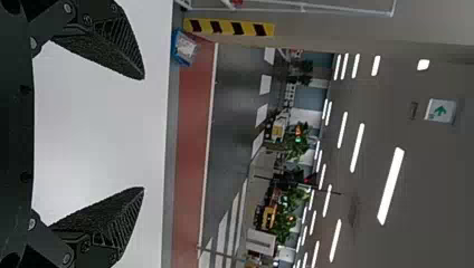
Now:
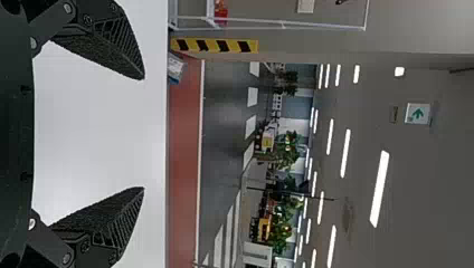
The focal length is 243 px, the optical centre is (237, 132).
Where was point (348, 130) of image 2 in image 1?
[362, 124]
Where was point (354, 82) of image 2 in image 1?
[373, 74]
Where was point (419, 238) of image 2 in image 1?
[429, 240]
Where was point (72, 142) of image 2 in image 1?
[49, 117]
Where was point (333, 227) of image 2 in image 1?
[339, 221]
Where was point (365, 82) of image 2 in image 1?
[384, 74]
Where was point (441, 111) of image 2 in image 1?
[466, 109]
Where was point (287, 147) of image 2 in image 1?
[298, 138]
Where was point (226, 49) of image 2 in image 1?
[240, 32]
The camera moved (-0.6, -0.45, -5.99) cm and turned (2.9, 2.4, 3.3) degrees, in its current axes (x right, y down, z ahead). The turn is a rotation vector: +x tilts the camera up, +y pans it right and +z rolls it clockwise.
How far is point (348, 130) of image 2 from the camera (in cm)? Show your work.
In image 1: (362, 124)
Lens distortion: small
Without the rotation = (362, 124) rotated by (-2.9, -2.4, -3.3) degrees = (349, 130)
Shift in x = 349 - 348 = 1 px, too small to triangulate
Estimated depth ≈ 624.1 cm
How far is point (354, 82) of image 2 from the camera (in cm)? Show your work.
In image 1: (373, 74)
Lens distortion: small
Without the rotation = (373, 74) rotated by (-2.9, -2.4, -3.3) degrees = (355, 81)
Shift in x = 355 - 354 = 1 px, too small to triangulate
Estimated depth ≈ 616.7 cm
